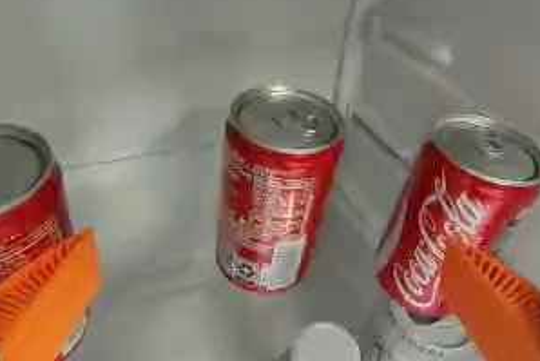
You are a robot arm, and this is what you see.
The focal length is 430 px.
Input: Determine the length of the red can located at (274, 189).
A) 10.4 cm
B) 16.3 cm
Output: A
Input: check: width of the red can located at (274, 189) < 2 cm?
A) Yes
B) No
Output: B
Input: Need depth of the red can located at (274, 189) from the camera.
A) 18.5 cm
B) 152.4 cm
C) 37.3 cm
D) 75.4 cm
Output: A
